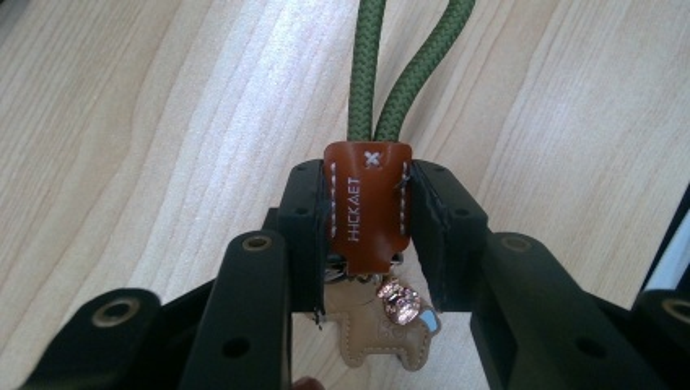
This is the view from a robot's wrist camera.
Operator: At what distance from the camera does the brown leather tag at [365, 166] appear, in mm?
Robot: 88
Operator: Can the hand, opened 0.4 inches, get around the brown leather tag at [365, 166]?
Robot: no
